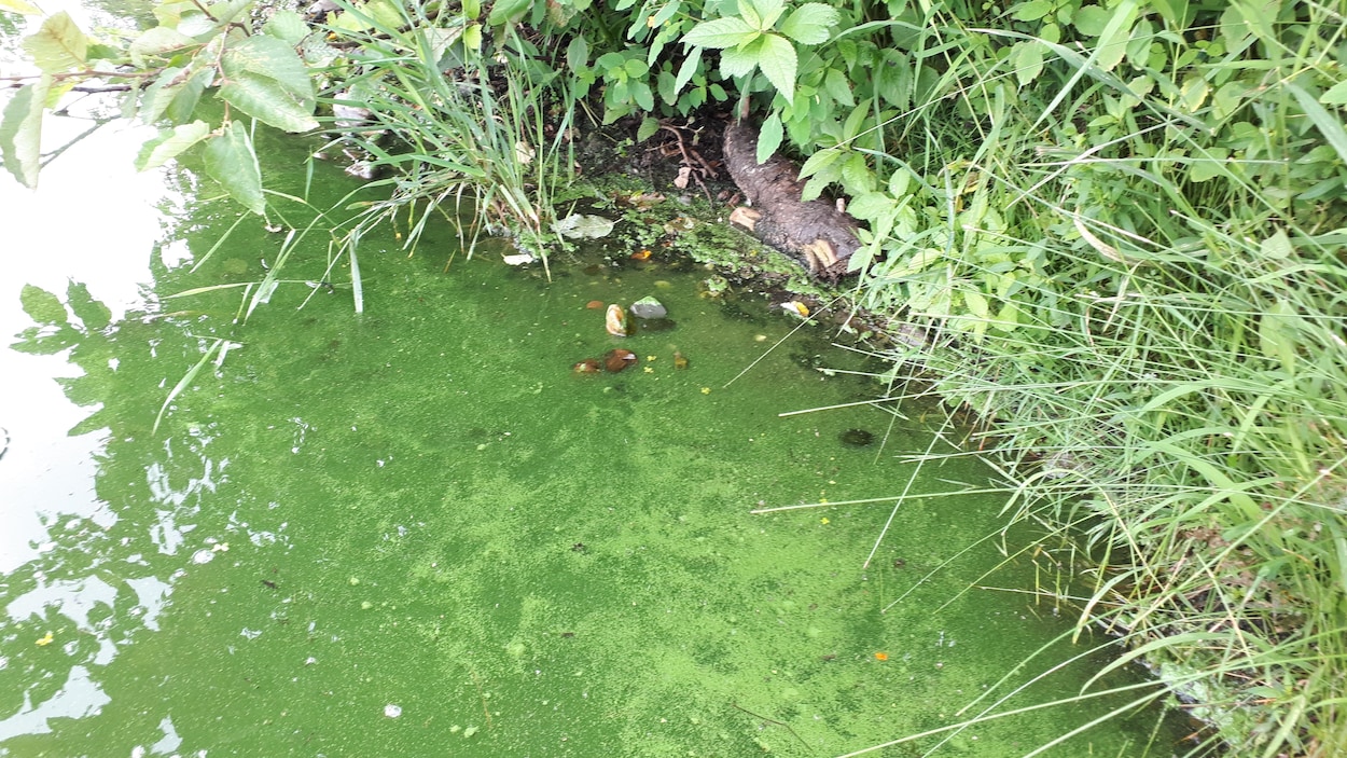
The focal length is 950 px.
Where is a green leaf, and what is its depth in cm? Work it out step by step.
Location: (268, 84)
Opposite edges: (230, 47), (317, 127)
Apparent size = √((317 − 230)² + (127 − 47)²) = 118 px
Physical size ≈ 9.0 cm
Distance from the camera = focal length × physical size ÷ apparent size = 950 × 9.0 ÷ 118 = 72.5 cm
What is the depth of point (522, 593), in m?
0.946
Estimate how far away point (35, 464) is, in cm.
104.2
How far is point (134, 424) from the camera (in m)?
1.084
